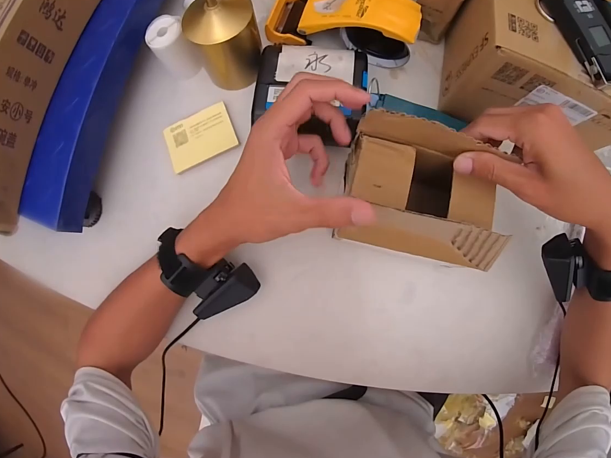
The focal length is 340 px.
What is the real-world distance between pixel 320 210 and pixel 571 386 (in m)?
0.349

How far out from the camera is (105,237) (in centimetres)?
35.5

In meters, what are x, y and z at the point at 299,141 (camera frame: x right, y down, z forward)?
(-0.005, -0.074, 0.278)

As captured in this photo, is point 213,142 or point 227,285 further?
point 213,142

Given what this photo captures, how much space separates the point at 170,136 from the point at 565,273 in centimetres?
41.8

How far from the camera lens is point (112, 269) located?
0.362 m

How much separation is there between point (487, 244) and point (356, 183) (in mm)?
111

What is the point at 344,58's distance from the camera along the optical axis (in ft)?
0.970

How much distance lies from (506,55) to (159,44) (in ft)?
1.050

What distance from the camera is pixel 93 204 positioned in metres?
0.339

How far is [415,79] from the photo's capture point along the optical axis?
0.347m

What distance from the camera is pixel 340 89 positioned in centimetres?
21.0

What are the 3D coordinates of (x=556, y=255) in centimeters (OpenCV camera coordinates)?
(21.1, 2.7, 22.7)

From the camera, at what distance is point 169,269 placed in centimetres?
26.6

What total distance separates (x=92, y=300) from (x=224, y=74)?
0.325m

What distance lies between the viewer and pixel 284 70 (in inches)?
11.73

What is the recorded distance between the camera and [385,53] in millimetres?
333

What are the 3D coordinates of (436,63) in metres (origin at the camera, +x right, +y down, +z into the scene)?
(0.156, -0.199, 0.349)

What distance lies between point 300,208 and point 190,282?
0.440ft
